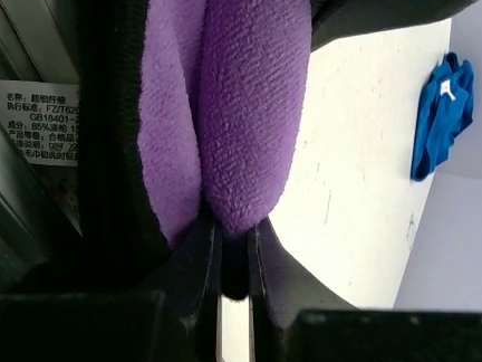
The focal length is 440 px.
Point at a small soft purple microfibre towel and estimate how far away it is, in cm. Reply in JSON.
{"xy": [242, 94], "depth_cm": 11.5}
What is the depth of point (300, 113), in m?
0.127
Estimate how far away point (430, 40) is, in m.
0.561
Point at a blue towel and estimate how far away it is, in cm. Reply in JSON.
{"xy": [447, 94], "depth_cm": 64.4}
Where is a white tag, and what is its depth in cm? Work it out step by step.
Pixel: (38, 113)
Opposite edges: (32, 163), (36, 82)
Apparent size = √((36 − 32)² + (163 − 82)²) = 81 px
True size ≈ 1.8 cm
Distance = focal length × true size / apparent size = 440 × 1.8 / 81 = 9.8 cm
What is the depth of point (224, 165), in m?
0.120
